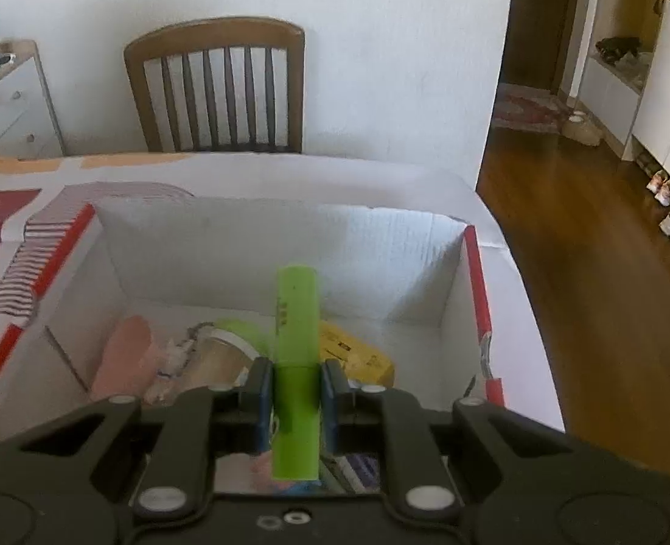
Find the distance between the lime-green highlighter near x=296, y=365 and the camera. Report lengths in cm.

13.1 cm

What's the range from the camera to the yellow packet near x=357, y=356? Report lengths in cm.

30.9 cm

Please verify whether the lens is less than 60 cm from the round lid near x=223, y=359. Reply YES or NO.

YES

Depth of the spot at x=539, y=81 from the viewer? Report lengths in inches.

103.6 in

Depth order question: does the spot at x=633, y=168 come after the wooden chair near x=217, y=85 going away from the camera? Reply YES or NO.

YES

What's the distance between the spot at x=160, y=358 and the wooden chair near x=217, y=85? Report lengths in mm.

997 mm

